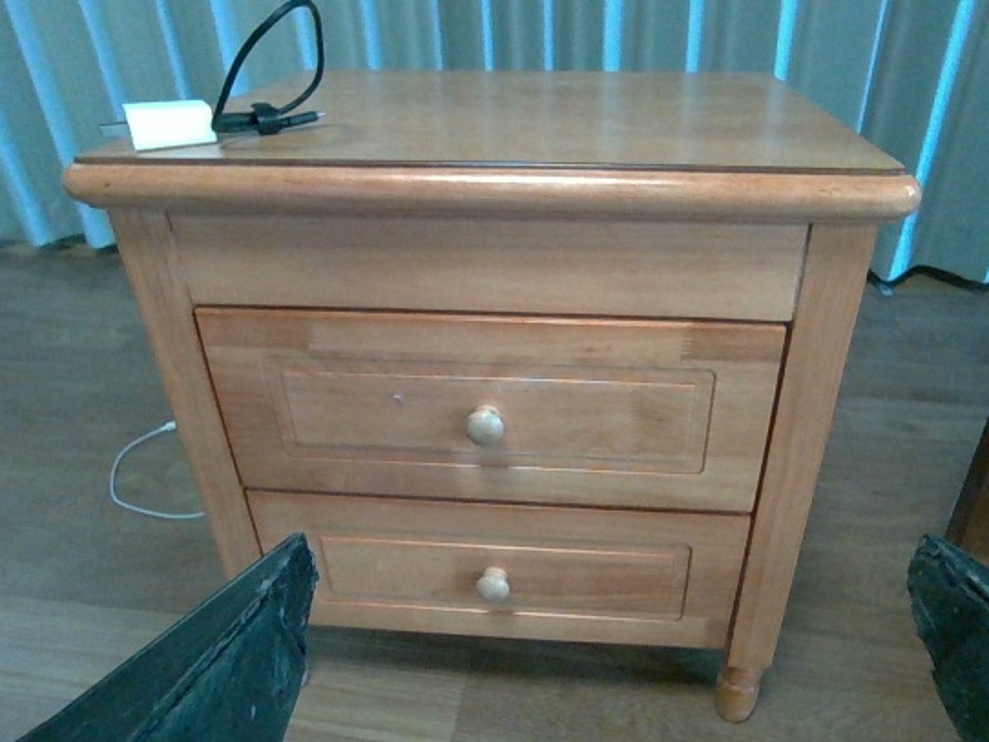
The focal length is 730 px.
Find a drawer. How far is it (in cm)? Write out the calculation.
Pixel: (546, 411)
Edge pixels: (219, 401), (769, 418)
Span in the image = sqrt((769 - 219)^2 + (418 - 401)^2) = 550 px
True span ≈ 37.0 cm
Distance = focal length * true span / span in the image = 730 * 37.0 / 550 = 49.1 cm
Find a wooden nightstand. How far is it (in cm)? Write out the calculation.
Pixel: (502, 334)
Edge pixels: (121, 251), (830, 417)
Span in the image = sqrt((830 - 121)^2 + (417 - 251)^2) = 728 px
True span ≈ 45.5 cm
Distance = focal length * true span / span in the image = 730 * 45.5 / 728 = 45.6 cm
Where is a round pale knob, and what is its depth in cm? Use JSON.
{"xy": [493, 589], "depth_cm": 55.9}
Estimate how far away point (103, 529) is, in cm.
87.1
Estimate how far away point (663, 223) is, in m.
0.405
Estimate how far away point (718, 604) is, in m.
0.570
